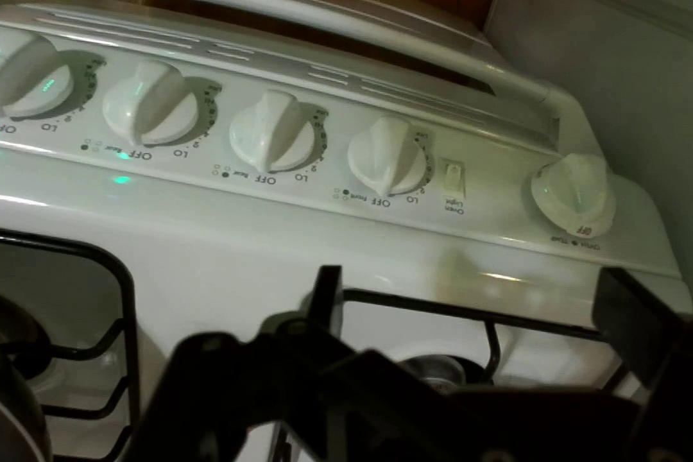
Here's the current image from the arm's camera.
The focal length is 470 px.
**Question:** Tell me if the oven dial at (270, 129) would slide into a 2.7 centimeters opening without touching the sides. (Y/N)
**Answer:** N

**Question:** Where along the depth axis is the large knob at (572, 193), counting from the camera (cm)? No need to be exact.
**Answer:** Somewhere near 30 centimeters.

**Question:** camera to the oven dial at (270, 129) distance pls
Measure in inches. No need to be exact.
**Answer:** Its depth is about 10 inches.

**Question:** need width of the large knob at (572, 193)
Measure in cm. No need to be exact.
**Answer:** About 5 centimeters across.

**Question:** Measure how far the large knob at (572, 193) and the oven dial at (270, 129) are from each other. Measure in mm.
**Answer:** Looks like 192 millimeters.

